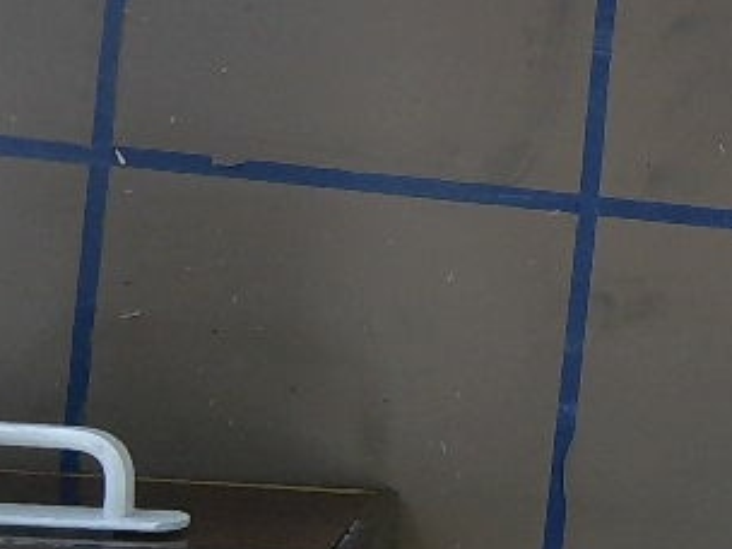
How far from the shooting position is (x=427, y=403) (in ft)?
1.845

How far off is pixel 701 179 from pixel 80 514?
0.336m

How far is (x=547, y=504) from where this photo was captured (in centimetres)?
55.3

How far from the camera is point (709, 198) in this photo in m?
0.558

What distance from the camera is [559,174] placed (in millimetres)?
565

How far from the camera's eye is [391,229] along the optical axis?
1.872 ft

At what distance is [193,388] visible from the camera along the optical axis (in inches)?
22.56

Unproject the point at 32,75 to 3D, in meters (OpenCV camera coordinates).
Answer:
(-0.162, -0.096, 0.591)

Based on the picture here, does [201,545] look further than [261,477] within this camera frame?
No

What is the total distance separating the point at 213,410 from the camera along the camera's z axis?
22.50 inches

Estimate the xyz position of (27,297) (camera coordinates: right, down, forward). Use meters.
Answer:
(-0.166, 0.013, 0.583)

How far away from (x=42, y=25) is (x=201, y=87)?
0.272ft

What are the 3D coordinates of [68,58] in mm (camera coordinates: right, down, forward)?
(-144, -105, 590)

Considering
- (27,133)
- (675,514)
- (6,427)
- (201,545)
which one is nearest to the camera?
(201,545)

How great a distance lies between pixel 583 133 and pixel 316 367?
17.9 centimetres

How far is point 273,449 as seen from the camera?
0.567 meters

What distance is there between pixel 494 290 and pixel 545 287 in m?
0.026

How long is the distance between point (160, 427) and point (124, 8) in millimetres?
208

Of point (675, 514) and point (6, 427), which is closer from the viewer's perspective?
point (6, 427)

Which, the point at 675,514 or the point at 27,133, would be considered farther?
the point at 27,133

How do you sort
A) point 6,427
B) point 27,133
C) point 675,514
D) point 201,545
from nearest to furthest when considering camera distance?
point 201,545
point 6,427
point 675,514
point 27,133

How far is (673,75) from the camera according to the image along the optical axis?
564 mm

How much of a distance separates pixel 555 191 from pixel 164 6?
214mm
